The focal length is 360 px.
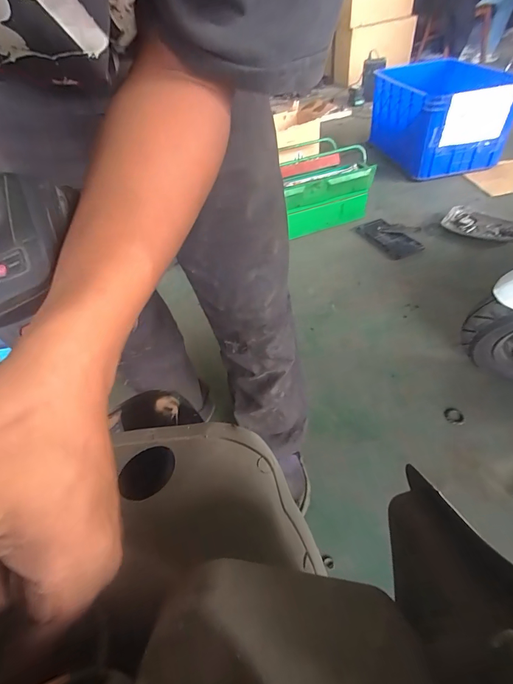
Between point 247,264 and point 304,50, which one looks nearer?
point 304,50

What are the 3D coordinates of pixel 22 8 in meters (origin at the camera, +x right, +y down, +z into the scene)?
(-0.116, -0.166, 0.176)

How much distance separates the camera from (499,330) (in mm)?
729

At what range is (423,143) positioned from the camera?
1.54 metres

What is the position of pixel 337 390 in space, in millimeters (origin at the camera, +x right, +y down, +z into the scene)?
(229, 137, 1008)

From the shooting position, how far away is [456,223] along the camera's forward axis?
4.532 ft

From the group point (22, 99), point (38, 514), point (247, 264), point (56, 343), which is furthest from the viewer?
point (247, 264)

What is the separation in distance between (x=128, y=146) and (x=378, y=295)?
3.697 ft

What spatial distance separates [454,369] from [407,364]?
0.383 ft

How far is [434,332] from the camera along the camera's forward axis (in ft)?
3.46

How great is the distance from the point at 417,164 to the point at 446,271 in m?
0.70

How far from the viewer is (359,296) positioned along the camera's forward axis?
1231 mm

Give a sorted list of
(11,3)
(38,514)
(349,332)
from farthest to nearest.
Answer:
(349,332) > (11,3) > (38,514)

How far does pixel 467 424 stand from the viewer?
0.87 meters

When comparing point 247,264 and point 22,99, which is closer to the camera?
point 22,99

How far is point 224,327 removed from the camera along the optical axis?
0.59 metres

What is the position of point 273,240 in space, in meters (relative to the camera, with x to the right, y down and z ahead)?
(0.024, -0.144, 0.506)

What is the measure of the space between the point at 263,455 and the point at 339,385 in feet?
2.54

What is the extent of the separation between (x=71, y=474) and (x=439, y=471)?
0.84 meters

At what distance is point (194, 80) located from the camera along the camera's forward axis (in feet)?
0.78

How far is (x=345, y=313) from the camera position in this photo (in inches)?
46.20

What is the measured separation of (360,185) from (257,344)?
43.03 inches

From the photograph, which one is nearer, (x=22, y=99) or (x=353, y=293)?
(x=22, y=99)
